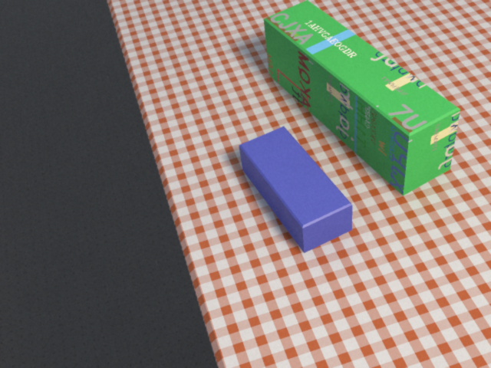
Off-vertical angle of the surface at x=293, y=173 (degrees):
90
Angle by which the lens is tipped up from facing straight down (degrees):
44
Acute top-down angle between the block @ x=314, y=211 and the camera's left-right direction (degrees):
63
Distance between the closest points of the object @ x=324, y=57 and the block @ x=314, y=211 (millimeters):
23
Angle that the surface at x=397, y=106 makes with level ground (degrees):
0
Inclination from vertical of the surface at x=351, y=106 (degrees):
0
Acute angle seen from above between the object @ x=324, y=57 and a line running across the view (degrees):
59
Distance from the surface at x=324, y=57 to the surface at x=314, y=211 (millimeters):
73
